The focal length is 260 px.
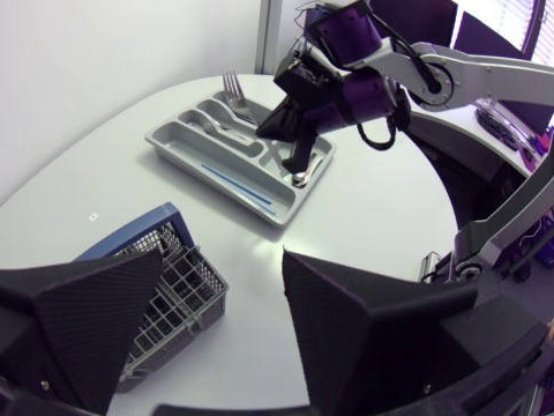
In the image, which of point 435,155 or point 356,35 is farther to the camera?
point 435,155

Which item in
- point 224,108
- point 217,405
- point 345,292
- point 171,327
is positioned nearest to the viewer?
point 345,292

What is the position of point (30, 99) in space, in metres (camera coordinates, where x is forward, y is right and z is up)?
(0.361, -0.559, 0.244)

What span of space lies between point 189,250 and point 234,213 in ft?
0.69

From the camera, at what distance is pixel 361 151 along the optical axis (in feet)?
2.19

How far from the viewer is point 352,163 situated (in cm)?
63.5

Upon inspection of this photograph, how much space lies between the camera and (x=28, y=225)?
0.37 meters

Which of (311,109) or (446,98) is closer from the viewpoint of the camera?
(446,98)

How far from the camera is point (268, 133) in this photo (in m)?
0.32

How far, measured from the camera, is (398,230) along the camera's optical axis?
1.730 feet

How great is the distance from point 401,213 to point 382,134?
30.2 cm

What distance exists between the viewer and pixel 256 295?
403 mm

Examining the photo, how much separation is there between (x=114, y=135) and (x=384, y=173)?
0.71 metres

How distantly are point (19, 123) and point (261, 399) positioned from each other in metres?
0.74

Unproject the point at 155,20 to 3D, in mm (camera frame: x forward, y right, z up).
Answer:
(573, -345, 564)

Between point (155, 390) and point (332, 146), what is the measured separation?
60.7 cm

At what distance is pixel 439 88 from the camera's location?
20.2cm

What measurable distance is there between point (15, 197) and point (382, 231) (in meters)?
0.86

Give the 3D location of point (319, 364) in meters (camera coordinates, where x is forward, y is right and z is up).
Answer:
(0.068, 0.014, -0.047)

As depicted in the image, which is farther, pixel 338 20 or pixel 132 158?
pixel 132 158

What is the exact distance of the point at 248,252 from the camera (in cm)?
44.7

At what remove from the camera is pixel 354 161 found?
2.104 ft

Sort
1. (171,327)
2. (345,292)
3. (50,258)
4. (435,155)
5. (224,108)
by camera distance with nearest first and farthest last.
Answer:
1. (345,292)
2. (171,327)
3. (50,258)
4. (224,108)
5. (435,155)
